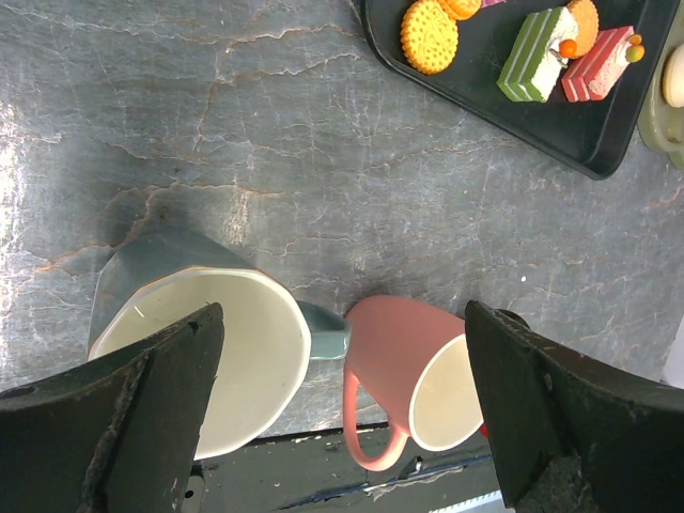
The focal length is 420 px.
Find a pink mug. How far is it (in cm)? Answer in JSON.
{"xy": [407, 355], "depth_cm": 25.4}
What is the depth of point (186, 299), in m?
0.250
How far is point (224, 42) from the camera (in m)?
0.236
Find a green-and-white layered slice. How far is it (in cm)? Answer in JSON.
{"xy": [528, 79], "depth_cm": 32.4}
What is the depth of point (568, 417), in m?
0.078
